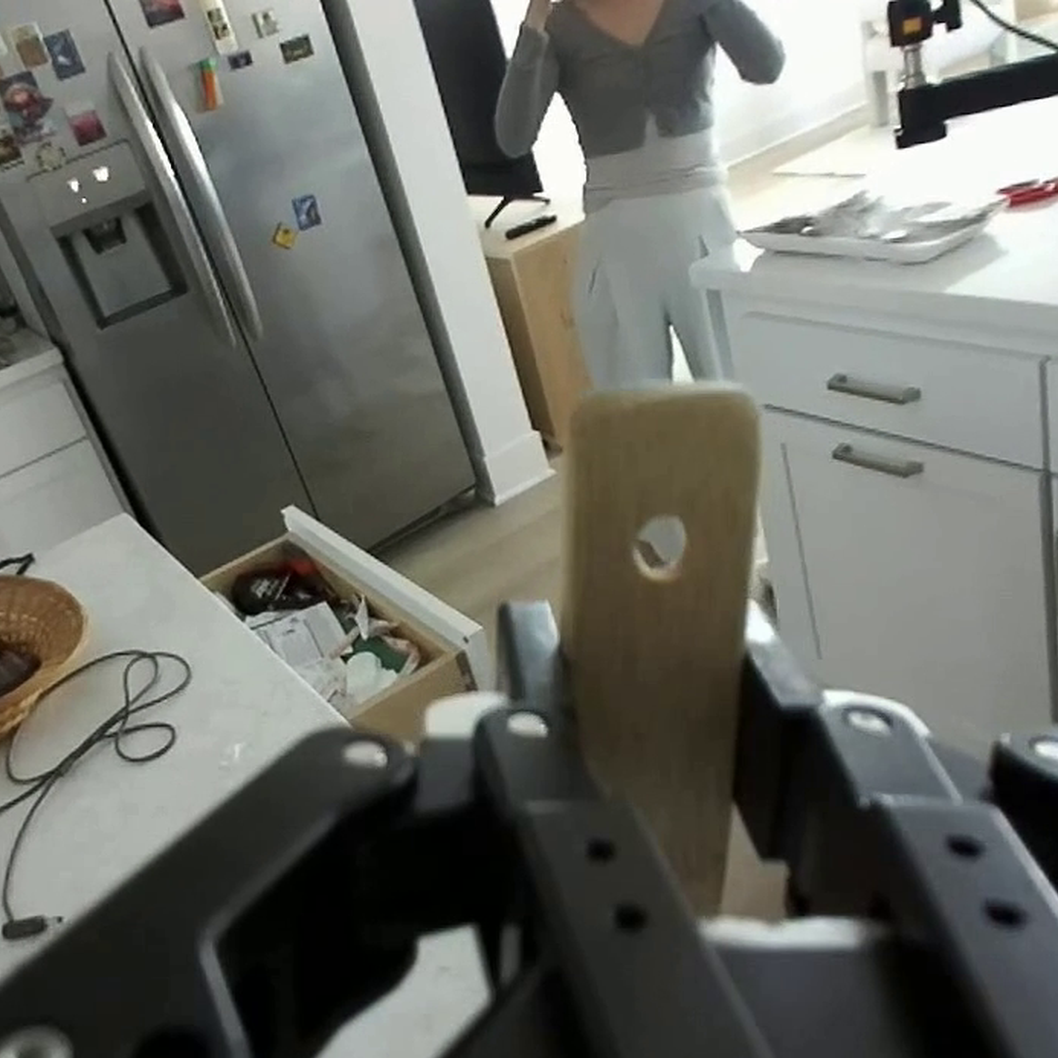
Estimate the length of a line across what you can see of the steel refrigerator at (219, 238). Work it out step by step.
Physical size ~ 89.8 cm
Edges: (37, 307), (379, 179)
Size in pixels = sqrt((379 - 37)**2 + (307 - 179)**2) = 365 px
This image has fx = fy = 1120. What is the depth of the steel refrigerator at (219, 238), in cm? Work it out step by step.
Depth = focal length * physical size / size in pixels = 1120 * 89.8 / 365 = 275.6 cm
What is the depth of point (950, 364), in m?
1.478
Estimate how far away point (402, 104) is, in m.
2.797
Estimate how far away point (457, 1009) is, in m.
0.683
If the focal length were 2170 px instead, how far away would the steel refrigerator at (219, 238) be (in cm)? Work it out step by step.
Depth = focal length * physical size / size in pixels = 2170 * 89.8 / 365 = 533.9 cm
